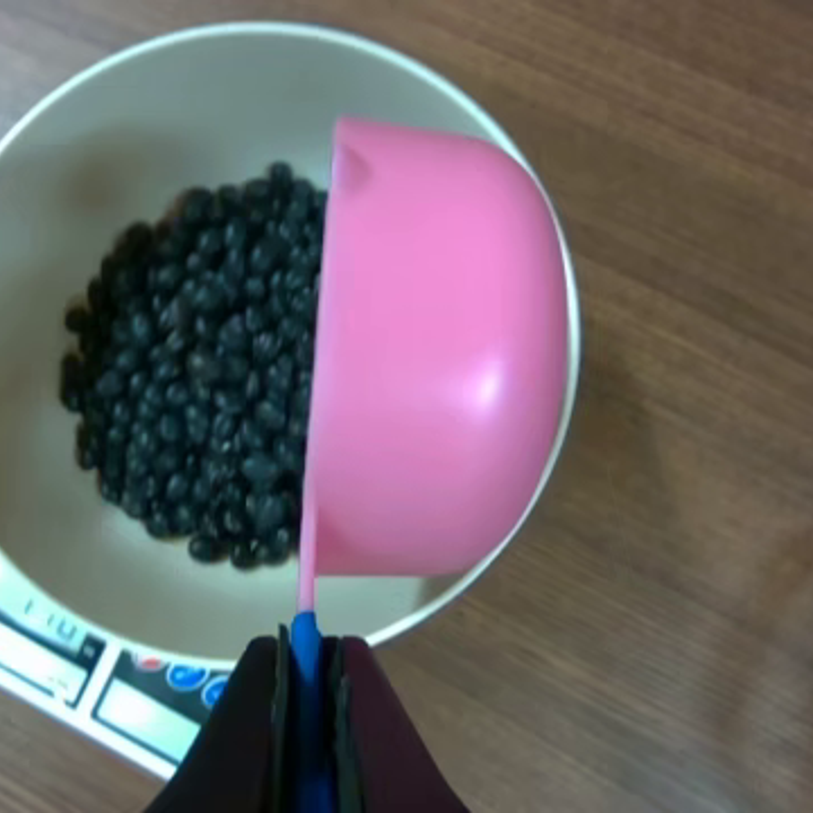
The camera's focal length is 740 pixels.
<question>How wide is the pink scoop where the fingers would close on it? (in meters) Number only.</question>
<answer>0.032</answer>
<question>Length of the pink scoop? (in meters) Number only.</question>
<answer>0.060</answer>
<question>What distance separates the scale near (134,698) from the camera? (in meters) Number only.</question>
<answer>0.257</answer>
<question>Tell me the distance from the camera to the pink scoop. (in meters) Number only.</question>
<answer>0.087</answer>
